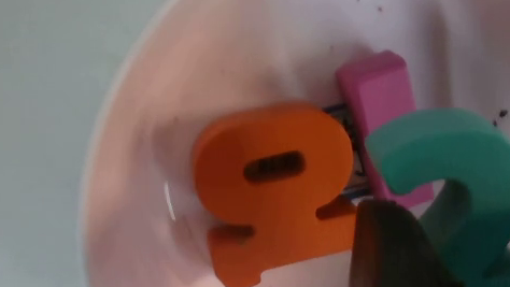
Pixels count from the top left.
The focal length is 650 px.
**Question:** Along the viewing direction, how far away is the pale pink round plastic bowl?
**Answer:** 15.4 centimeters

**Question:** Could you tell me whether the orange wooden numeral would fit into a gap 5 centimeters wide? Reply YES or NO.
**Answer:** YES

